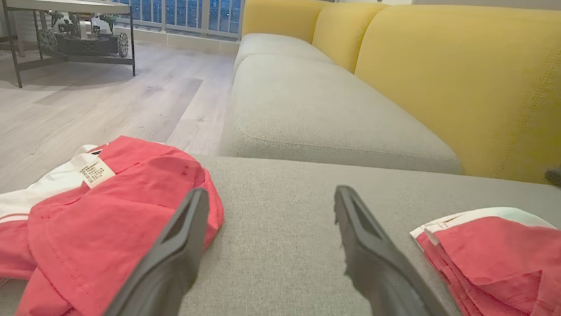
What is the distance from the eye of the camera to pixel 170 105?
1680 millimetres

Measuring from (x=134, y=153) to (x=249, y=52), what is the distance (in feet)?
4.452

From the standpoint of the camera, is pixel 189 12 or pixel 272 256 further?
pixel 189 12

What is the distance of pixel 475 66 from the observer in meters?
0.770

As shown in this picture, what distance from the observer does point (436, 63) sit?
923mm

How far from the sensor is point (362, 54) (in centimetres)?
147.9

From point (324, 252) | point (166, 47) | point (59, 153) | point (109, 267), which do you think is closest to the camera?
point (109, 267)

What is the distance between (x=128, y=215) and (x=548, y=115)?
76.0cm

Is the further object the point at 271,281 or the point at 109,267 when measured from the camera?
the point at 271,281

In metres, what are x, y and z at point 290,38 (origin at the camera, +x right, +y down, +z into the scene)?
(0.067, -0.869, 2.318)

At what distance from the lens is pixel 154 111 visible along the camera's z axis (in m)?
1.580

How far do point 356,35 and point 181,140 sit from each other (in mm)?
982

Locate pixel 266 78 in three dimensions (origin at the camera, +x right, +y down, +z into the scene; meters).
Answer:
(-0.047, -0.263, 1.049)

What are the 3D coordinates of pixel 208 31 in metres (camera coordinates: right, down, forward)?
(-0.789, -1.374, 3.393)

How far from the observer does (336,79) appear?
46.75 inches

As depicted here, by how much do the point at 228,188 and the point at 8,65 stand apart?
2.362 m

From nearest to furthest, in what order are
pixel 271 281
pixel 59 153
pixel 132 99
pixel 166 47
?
pixel 271 281, pixel 59 153, pixel 132 99, pixel 166 47

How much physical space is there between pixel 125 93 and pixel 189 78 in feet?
1.830

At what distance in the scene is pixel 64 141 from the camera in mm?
1187

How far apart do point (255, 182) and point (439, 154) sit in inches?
20.27

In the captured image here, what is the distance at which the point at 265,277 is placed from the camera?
0.284 m

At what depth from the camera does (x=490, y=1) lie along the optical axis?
3.772ft

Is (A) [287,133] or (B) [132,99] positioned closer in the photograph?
(A) [287,133]
